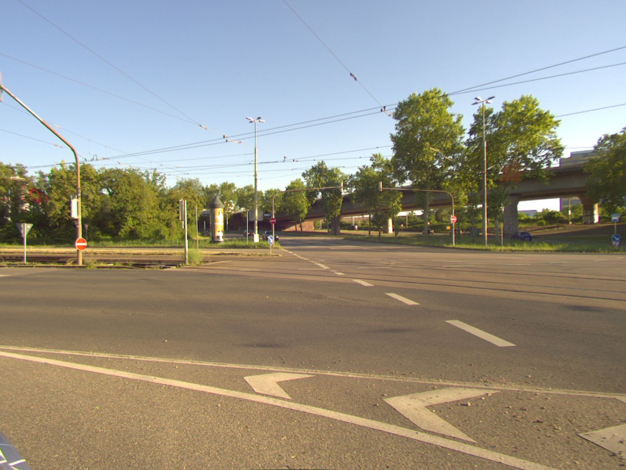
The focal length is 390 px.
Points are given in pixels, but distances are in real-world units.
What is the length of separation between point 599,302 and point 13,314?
11583 mm

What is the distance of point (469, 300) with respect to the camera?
27.6 feet

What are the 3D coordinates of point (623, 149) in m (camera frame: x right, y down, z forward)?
(41.73, -11.24, 54.50)

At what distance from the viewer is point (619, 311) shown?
7215 millimetres

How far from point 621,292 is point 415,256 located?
54.8ft

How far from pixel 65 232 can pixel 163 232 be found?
13481mm

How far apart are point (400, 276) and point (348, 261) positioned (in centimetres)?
762

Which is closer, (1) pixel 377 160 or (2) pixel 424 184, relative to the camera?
(2) pixel 424 184

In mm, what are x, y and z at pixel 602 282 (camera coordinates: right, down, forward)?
(8289, 1333, 11609)

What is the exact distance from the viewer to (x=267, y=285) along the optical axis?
37.1ft

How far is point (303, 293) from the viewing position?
9.55 meters

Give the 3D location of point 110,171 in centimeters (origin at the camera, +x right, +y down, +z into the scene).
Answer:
(-2958, -897, 5568)

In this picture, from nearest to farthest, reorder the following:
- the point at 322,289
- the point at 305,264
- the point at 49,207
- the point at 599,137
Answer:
the point at 322,289, the point at 305,264, the point at 49,207, the point at 599,137

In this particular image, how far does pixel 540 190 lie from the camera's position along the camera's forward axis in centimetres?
7809

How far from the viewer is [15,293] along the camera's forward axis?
991 centimetres

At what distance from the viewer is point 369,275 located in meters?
13.9

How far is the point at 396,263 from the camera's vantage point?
65.3 feet

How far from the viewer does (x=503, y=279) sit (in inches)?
500

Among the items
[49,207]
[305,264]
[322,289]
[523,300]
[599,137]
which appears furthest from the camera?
[599,137]

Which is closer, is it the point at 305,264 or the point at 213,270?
the point at 213,270

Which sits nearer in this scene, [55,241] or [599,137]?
[55,241]

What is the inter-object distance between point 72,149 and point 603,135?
2672 inches

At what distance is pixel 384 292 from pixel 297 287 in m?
2.51
